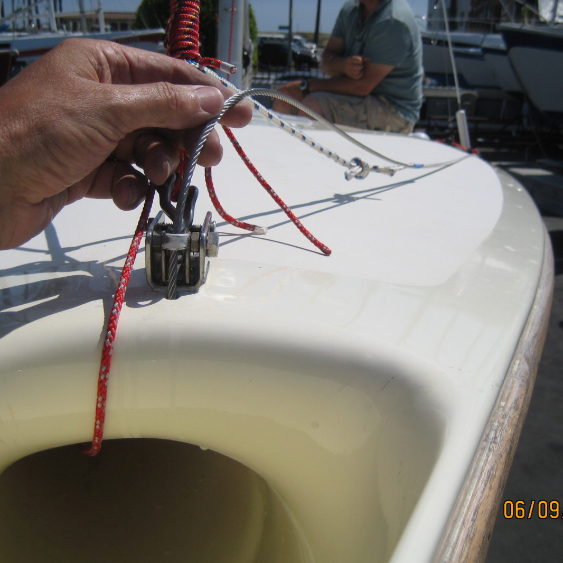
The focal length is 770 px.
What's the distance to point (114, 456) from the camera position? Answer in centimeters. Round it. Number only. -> 77
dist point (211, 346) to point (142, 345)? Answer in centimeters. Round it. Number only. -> 5
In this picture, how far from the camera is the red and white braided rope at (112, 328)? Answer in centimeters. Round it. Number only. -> 52
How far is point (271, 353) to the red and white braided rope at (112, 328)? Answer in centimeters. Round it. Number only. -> 11
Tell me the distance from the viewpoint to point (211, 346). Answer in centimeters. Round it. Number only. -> 54
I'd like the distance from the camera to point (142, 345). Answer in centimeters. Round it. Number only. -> 53
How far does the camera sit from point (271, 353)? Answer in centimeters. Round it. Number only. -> 54
